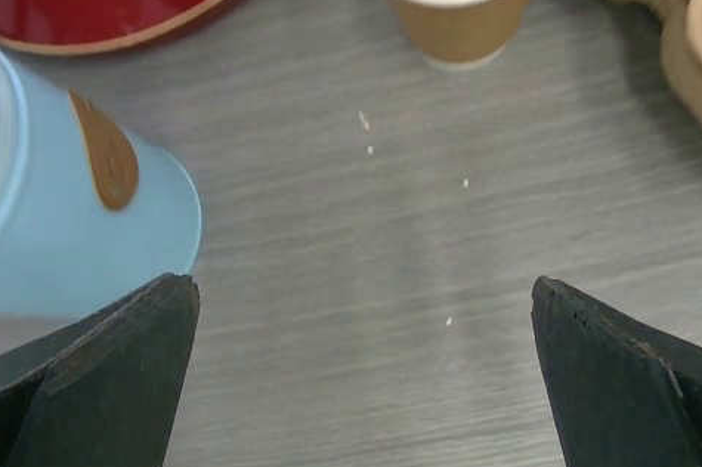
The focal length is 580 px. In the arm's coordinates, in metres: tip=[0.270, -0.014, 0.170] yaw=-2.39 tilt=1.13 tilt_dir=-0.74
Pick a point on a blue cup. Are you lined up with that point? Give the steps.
Blue cup: pixel (48, 231)
Spot straight below the gripper: (418, 329)
Error right in the picture ~ -0.129 m
Error up in the picture ~ 0.030 m
Picture right, in the arm's axes = (cos(yaw), sin(yaw)) = (cos(-2.39), sin(-2.39)) = (-0.731, -0.683)
Picture up, in the arm's axes = (-sin(yaw), cos(yaw)) = (0.683, -0.731)
Move = error right * picture right + error up * picture up = -0.129 * (-0.731, -0.683) + 0.030 * (0.683, -0.731) = (0.115, 0.066) m
Goal = tip + move = (0.270, -0.014) + (0.115, 0.066) = (0.385, 0.052) m
Length of the move = sqrt(0.115**2 + 0.066**2) = 0.133 m
Lined up (within 0.02 m)? 0.133 >= 0.02, so no
